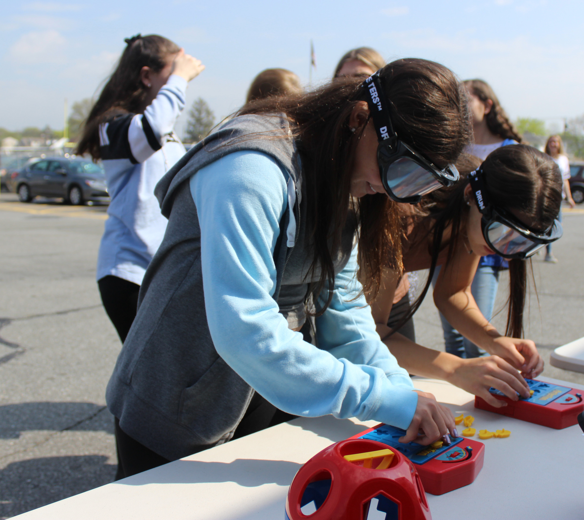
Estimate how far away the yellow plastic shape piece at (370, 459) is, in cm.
68.5
